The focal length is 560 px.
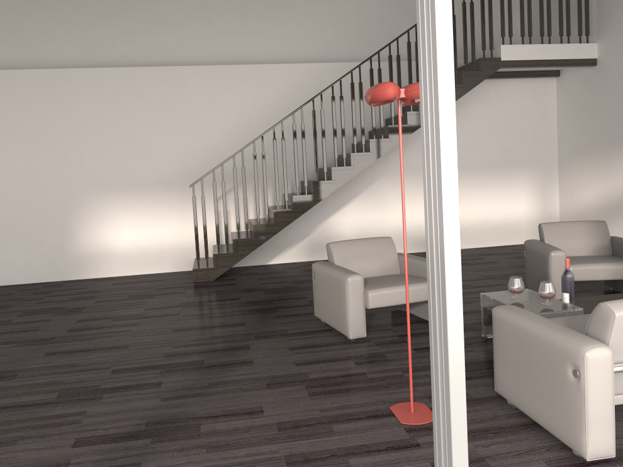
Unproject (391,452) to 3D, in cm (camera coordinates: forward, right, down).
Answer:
(272, 38, 105)

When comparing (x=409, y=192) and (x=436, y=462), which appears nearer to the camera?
(x=436, y=462)

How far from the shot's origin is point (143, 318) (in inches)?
220

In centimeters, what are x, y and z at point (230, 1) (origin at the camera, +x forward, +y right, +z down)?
(897, -133, -380)

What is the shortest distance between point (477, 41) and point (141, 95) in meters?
5.86

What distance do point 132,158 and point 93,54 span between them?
2.08 meters

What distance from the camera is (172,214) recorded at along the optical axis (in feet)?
26.8

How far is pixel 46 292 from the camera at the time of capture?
23.6 feet

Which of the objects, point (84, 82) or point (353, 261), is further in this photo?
point (84, 82)

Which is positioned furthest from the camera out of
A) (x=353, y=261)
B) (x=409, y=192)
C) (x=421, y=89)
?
(x=409, y=192)

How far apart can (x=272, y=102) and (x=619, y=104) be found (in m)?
4.89

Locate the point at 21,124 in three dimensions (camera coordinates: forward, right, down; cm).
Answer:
(771, -406, -152)

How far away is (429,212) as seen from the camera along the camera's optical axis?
1.86 m

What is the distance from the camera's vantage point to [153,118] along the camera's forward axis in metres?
8.00

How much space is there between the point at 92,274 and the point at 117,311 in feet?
8.01

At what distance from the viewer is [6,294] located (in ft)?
23.7

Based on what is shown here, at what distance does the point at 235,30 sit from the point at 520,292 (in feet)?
22.3

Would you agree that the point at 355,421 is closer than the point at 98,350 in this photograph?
Yes

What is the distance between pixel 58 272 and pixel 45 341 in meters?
3.34

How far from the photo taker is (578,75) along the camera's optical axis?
8467 millimetres

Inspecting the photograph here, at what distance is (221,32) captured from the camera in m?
9.01

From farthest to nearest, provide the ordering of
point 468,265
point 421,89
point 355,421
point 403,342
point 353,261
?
point 468,265
point 353,261
point 403,342
point 355,421
point 421,89

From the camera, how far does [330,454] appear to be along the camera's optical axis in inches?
107
